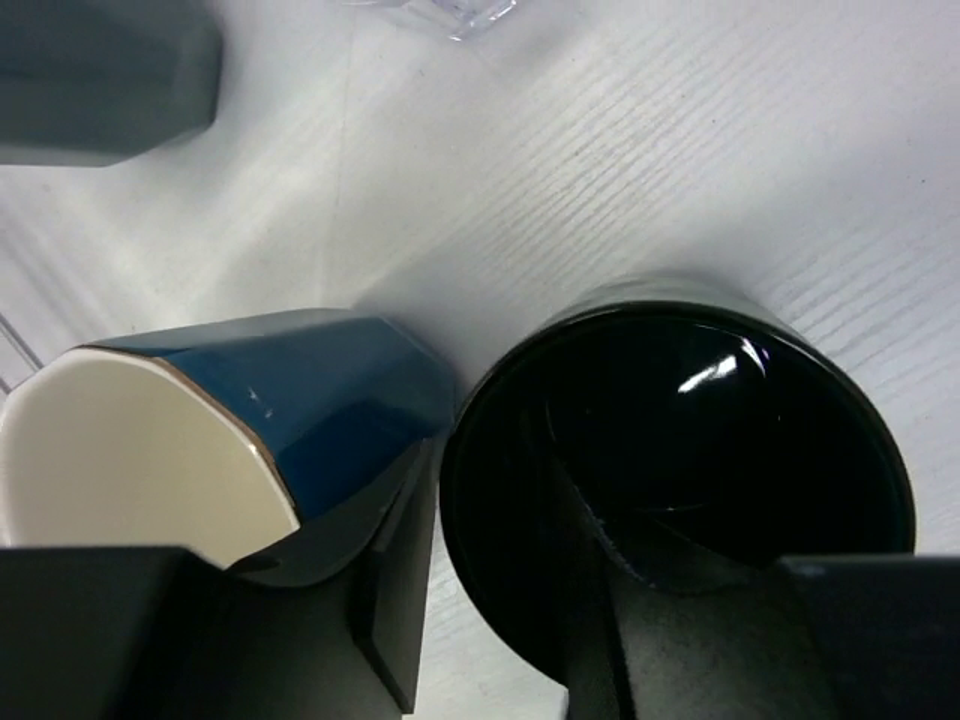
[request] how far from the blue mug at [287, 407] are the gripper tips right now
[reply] Roughly 5.0 cm
